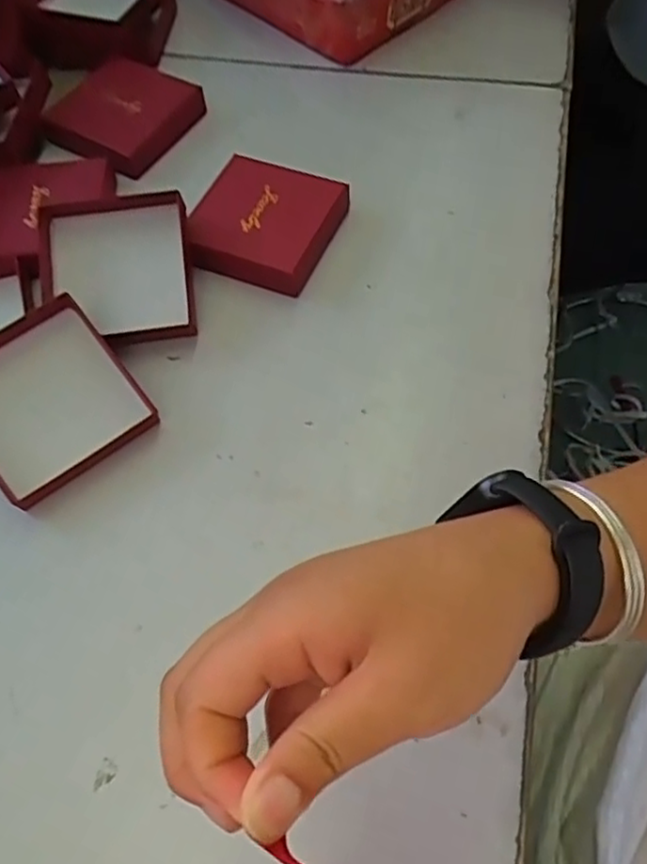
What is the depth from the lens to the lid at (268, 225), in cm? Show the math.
Edge pixels: (198, 203), (329, 244)
Physical size across the view ≈ 9.3 cm
Apparent size = sqrt((329 - 198)^2 + (244 - 203)^2) = 137 px
Focal length ≈ 670 px
Distance = focal length * physical size / apparent size = 670 * 9.3 / 137 = 45.5 cm
